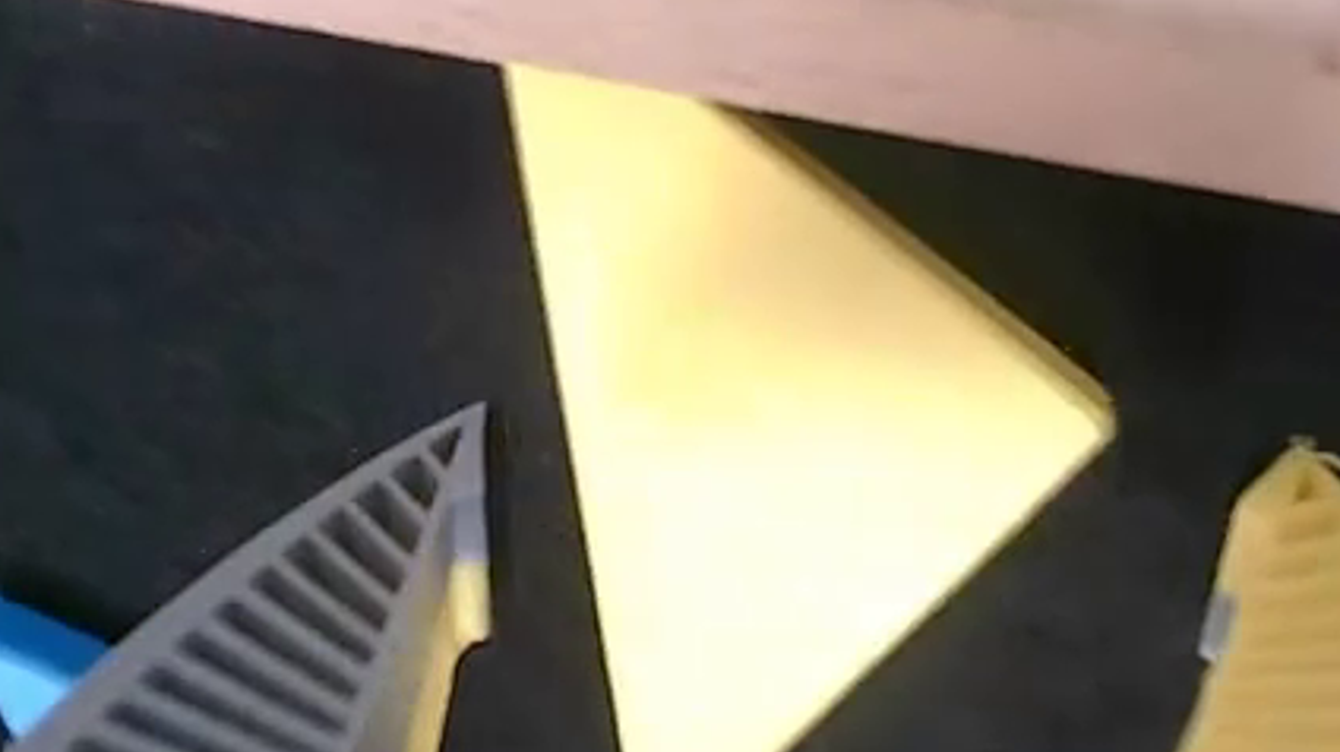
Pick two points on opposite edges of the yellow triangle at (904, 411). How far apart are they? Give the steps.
Actual span: about 4.9 cm
Edge pixels: (572, 469), (1089, 380)
Span in pixels = sqrt((1089 - 572)^2 + (469 - 380)^2) = 525 px
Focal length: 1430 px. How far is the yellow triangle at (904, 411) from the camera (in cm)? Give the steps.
Depth = focal length * actual span / span in pixels = 1430 * 4.9 / 525 = 13.3 cm
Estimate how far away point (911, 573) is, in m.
0.134
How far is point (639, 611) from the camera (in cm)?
14.3
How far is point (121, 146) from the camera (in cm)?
14.7
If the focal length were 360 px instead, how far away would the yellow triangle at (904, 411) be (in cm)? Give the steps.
Depth = focal length * actual span / span in pixels = 360 * 4.9 / 525 = 3.4 cm
